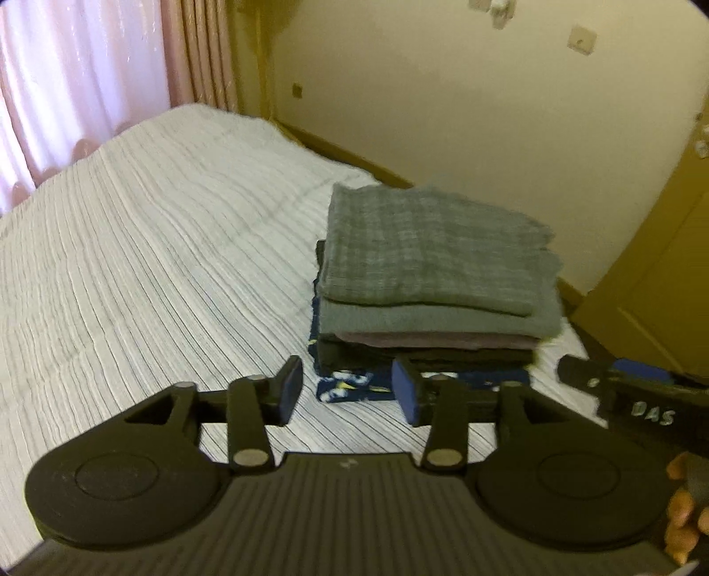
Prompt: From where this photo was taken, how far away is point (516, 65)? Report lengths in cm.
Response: 87.5 centimeters

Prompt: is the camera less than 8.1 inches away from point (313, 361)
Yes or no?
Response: No

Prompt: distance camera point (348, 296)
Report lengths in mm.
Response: 305 millimeters

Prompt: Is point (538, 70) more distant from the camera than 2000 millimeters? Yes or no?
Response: No

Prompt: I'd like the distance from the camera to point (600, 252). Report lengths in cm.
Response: 105.3 centimeters

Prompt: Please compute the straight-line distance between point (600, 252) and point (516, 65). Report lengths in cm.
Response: 79.5 centimeters

